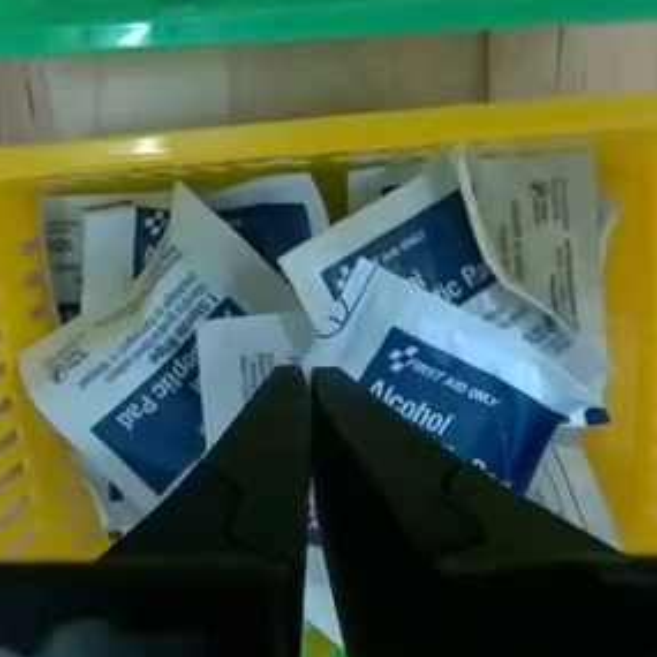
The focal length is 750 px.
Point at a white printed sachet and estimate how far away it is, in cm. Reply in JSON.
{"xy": [109, 372], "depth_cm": 14.0}
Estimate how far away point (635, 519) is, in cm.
16.0
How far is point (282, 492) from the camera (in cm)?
7.0
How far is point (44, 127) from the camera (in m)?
0.17
